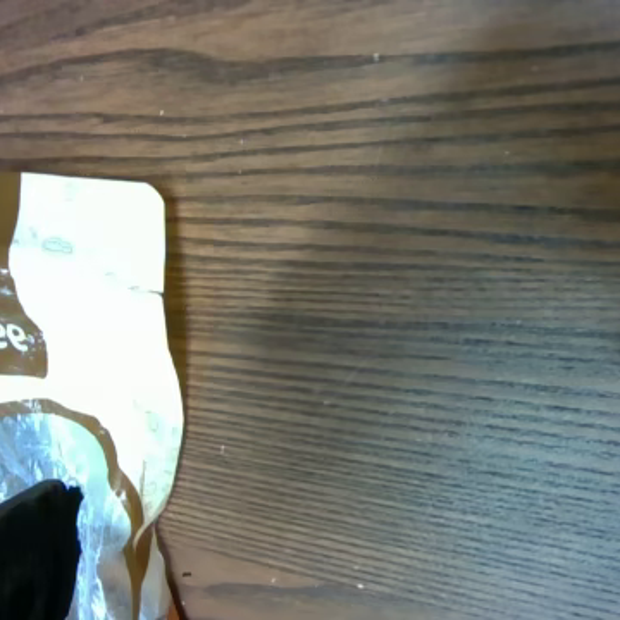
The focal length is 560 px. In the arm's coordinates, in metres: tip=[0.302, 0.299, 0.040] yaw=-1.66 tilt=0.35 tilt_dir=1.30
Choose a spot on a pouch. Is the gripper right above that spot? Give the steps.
Pouch: at (0, 345)
Spot straight below the gripper: (438, 386)
Gap right in the image ≈ -0.135 m
Gap up in the image ≈ -0.006 m (measured parallel to the ground, though from here the point appears above the landing spot)
Image right, in the arm's axes = (cos(yaw), sin(yaw)) = (cos(-1.66), sin(-1.66)) = (-0.089, -0.996)
Image up, in the arm's axes = (-sin(yaw), cos(yaw)) = (0.996, -0.089)
Move = gap right · image right + gap up · image up = -0.135 · (-0.089, -0.996) + (-0.006) · (0.996, -0.089) = (0.006, 0.135) m
Goal = tip + move = (0.302, 0.299) + (0.006, 0.135) = (0.308, 0.434) m
Length of the move = √(0.006² + 0.135²) = 0.135 m
Lined up (within 0.02 m)? 0.135 ≥ 0.02, so no
